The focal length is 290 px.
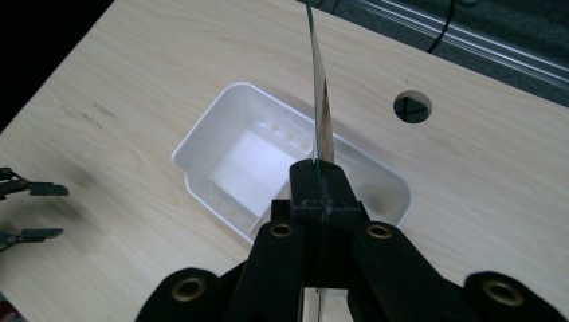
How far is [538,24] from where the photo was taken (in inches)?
44.68

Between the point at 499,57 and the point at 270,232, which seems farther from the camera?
the point at 499,57

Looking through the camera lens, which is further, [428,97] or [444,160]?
[428,97]

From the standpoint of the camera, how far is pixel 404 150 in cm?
37.5

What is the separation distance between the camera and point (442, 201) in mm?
350

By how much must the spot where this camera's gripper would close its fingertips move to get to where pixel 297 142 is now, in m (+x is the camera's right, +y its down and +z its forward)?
(0.009, -0.031, 0.280)

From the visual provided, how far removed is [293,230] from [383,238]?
0.85 inches

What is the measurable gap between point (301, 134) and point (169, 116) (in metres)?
0.21

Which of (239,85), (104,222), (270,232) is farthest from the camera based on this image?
(104,222)

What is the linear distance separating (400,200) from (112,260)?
381mm

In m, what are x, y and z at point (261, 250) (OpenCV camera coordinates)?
(-0.005, 0.020, 0.065)

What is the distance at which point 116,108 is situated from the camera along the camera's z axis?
18.35 inches

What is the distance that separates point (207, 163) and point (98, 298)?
0.764 feet

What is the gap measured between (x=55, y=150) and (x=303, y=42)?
42.9cm

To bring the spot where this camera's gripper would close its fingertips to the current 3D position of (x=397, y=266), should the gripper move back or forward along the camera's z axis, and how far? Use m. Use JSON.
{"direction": "back", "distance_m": 0.054}

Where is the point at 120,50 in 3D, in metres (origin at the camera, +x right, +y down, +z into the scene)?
(-0.282, -0.190, 0.499)

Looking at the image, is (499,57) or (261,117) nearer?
(261,117)

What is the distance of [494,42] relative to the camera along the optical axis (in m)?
1.15

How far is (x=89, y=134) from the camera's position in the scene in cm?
46.0

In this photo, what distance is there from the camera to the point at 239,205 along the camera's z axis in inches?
15.13

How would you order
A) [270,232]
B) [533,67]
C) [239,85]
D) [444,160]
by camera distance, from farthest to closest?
[533,67], [444,160], [239,85], [270,232]

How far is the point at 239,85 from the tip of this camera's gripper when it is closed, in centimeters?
24.8

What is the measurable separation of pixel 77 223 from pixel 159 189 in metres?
0.13

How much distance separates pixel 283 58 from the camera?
0.44 m

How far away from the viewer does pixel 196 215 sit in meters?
0.40

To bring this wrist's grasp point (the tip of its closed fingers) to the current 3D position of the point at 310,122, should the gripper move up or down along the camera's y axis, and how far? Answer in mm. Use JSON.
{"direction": "up", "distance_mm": 47}

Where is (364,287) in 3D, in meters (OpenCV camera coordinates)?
(0.018, 0.029, 0.067)
